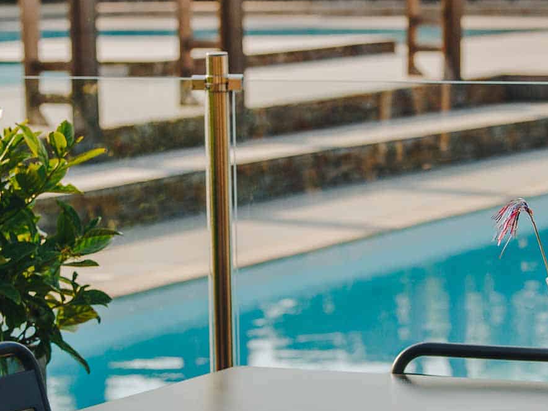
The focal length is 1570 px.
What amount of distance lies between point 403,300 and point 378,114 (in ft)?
1.83

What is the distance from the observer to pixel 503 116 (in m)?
3.69

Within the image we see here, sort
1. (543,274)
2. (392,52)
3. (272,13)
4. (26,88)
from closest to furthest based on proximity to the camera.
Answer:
(543,274) < (26,88) < (392,52) < (272,13)

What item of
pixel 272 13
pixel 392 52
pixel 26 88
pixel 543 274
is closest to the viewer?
pixel 543 274

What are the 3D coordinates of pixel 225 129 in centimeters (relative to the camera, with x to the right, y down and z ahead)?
(-11, -17, 362)

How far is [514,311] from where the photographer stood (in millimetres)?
3510

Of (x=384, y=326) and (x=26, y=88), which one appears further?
(x=26, y=88)

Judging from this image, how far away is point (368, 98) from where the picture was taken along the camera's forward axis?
13.1 ft

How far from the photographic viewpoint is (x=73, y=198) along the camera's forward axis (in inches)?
153

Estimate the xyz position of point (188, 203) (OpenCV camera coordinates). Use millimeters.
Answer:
(-208, -5, 3841)

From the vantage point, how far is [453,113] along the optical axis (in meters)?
3.77

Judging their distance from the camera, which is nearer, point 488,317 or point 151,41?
point 488,317

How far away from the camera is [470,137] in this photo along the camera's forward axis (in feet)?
12.3

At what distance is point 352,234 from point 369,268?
0.36 ft

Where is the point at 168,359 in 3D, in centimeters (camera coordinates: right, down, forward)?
(-26, 38, 386)

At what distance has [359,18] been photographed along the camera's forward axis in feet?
74.7

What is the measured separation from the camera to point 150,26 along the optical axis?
21398mm

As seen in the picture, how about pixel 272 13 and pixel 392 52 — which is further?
pixel 272 13

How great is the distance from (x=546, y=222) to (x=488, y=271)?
17 cm

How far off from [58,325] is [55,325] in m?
0.02

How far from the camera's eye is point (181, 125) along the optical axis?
403 cm

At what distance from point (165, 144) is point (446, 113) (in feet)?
2.49

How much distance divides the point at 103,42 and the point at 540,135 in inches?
567
